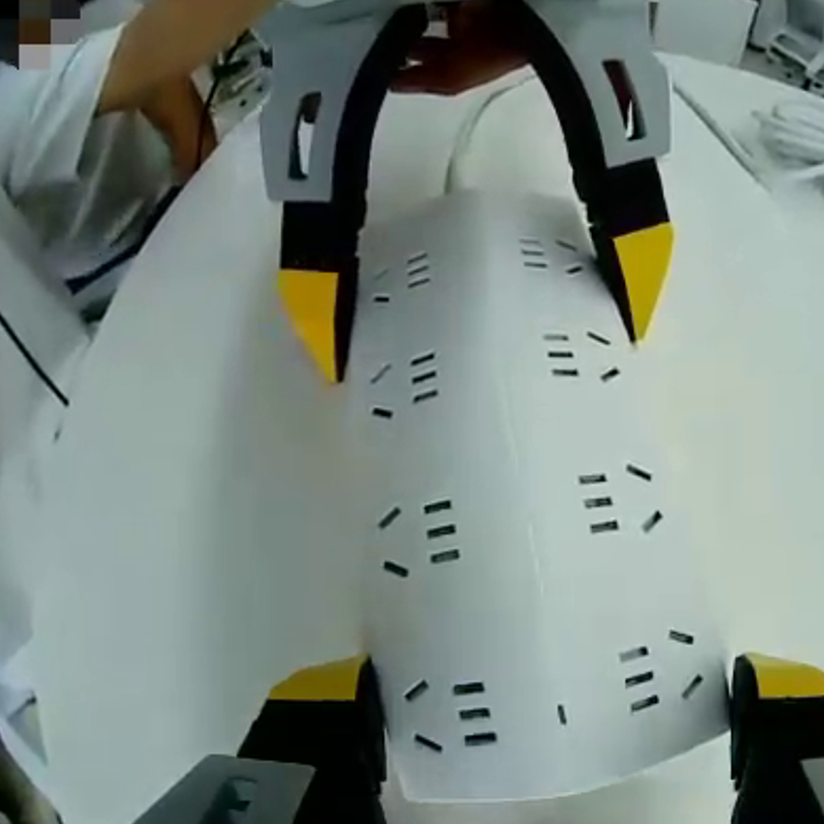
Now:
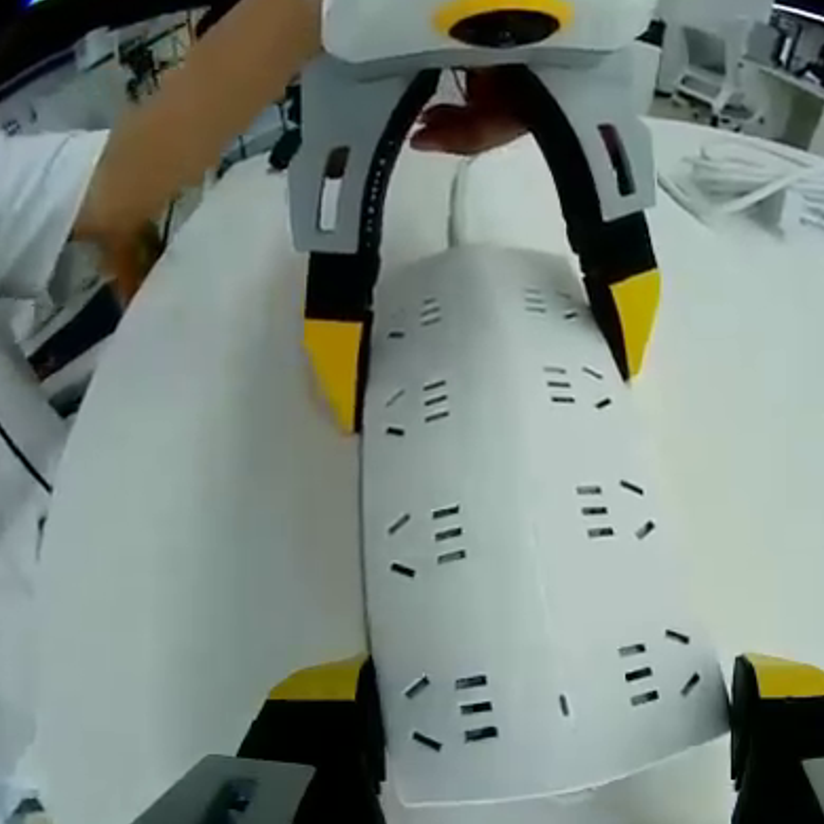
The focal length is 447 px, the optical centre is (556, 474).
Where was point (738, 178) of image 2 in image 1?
[809, 144]
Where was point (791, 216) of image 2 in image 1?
out of view
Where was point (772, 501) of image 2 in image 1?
[771, 513]
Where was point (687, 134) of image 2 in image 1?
[761, 88]
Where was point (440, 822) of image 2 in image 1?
hidden
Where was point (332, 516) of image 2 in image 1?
[311, 461]
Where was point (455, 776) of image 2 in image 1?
moved
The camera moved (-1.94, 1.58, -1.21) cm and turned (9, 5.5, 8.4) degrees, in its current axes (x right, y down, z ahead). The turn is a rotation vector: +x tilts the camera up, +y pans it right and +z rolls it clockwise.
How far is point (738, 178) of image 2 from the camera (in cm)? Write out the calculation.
Match in image 1: (809, 144)
Lens distortion: too large to triangulate
Depth by eye ≈ 26.9 cm
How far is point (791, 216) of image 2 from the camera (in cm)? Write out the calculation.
Match in image 1: out of view, so can't triangulate
Depth by eye ≈ 27.5 cm
